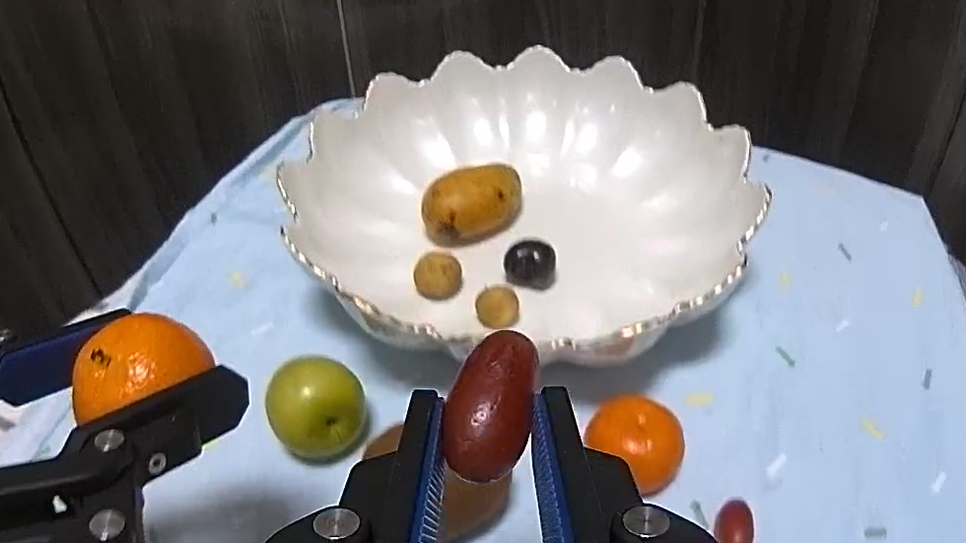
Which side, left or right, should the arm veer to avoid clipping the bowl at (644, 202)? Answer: left
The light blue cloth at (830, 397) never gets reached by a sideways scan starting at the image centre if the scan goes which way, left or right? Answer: left
